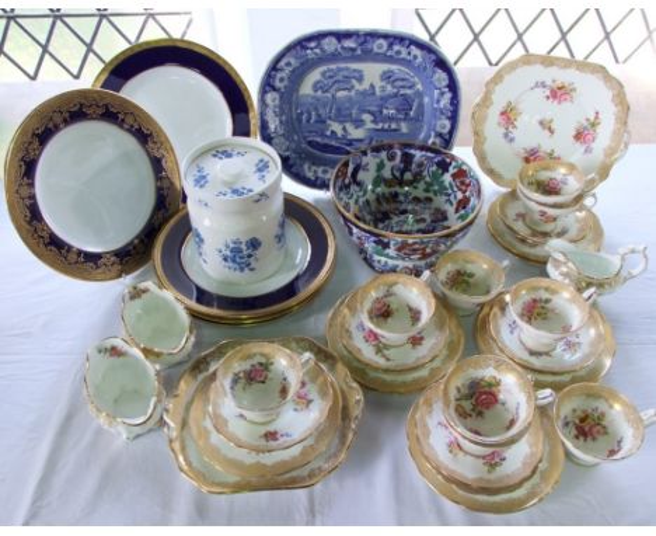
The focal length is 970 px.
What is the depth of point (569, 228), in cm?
135.7
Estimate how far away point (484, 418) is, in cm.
111.4
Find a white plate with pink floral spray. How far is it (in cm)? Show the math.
Pixel: (550, 118)
Edge pixels: (473, 124), (627, 112)
Size in pixels = sqrt((627 - 473)**2 + (124 - 112)**2) = 154 px
Actual size ~ 22.1 cm
Distance from the camera = focal length * actual size / size in pixels = 970 * 22.1 / 154 = 139.2 cm
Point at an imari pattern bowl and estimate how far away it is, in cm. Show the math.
Pixel: (405, 204)
Edge pixels: (334, 201), (480, 208)
Size in pixels = sqrt((480 - 334)**2 + (208 - 201)**2) = 146 px
Actual size ~ 20.3 cm
Distance from the camera = focal length * actual size / size in pixels = 970 * 20.3 / 146 = 134.9 cm
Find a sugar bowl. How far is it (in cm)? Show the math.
Pixel: (122, 387)
Edge pixels: (101, 341), (143, 432)
Size in pixels = sqrt((143 - 101)**2 + (432 - 341)**2) = 100 px
Actual size ~ 12.0 cm
Distance from the camera = focal length * actual size / size in pixels = 970 * 12.0 / 100 = 116.4 cm
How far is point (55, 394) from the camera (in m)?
1.188
